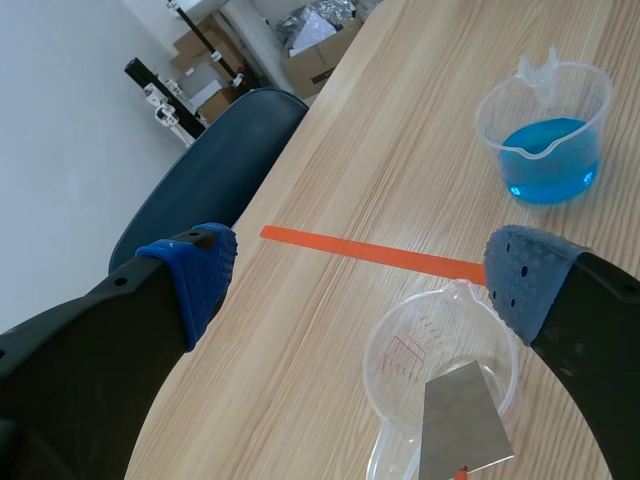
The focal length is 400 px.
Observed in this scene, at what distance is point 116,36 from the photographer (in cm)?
183.4

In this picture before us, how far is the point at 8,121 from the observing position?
3.641 feet

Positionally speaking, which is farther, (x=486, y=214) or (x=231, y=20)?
(x=231, y=20)

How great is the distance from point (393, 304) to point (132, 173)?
4.596ft

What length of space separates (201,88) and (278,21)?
591mm

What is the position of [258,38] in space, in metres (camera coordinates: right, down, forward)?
(-0.358, -1.152, 2.155)

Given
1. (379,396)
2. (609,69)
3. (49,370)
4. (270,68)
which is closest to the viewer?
(49,370)

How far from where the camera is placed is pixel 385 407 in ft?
0.780

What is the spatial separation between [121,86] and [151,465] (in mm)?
1713

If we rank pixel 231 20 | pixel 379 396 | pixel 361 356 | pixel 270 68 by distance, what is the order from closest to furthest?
pixel 379 396 < pixel 361 356 < pixel 231 20 < pixel 270 68

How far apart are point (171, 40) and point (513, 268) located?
2643mm

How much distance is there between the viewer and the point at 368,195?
471 mm

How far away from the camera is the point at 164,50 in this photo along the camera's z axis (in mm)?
2224

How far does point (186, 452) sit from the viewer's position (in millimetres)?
400

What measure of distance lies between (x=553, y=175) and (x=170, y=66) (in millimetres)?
2361

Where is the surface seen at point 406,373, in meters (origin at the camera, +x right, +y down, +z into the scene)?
(0.062, 0.095, 0.294)

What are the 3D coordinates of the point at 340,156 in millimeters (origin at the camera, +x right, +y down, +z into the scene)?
(24, -125, 542)

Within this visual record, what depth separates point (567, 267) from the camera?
8.8 cm

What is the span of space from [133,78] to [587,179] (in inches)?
68.48

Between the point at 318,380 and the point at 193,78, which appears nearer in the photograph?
the point at 318,380

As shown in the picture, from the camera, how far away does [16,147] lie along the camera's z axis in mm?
1092

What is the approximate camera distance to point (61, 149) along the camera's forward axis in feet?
4.046

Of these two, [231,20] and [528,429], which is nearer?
[528,429]
